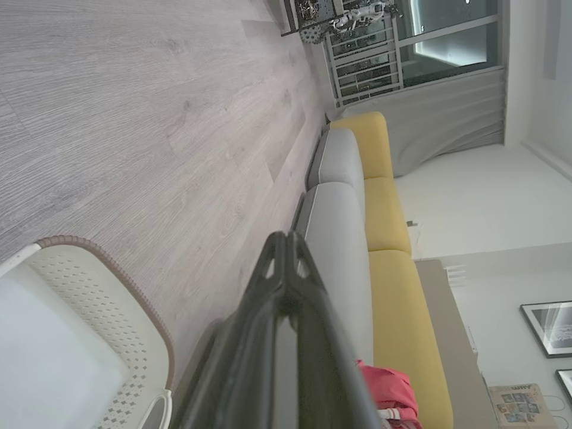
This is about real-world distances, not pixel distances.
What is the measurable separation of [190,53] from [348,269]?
1006 millimetres

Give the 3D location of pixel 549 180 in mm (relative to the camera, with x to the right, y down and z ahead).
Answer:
(2740, -355, 2874)

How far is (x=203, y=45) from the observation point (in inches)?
39.88

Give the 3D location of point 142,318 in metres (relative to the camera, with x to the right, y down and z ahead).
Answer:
(-0.219, 0.158, 0.449)

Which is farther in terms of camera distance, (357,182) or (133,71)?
(357,182)

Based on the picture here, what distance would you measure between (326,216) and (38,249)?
137.7cm

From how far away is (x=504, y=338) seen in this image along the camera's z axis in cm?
202.3

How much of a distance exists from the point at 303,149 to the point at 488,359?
6.513ft

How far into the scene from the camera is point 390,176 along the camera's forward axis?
10.467 ft

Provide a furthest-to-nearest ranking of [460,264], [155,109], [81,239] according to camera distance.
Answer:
1. [460,264]
2. [155,109]
3. [81,239]

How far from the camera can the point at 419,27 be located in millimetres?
3498

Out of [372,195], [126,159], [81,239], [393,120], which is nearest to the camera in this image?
[81,239]

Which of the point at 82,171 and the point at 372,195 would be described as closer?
the point at 82,171

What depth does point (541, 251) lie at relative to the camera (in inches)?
89.08

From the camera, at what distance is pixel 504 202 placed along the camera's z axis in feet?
9.109

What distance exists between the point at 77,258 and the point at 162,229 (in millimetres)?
337

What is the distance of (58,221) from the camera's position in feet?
1.582

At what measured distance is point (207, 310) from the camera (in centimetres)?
83.3

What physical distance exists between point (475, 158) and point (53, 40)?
13.986 feet

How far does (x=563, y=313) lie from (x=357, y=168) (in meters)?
1.873

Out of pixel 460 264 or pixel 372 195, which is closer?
pixel 460 264

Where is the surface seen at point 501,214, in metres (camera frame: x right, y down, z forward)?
(2.020, -0.002, 2.649)

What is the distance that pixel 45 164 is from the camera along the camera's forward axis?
1.556ft
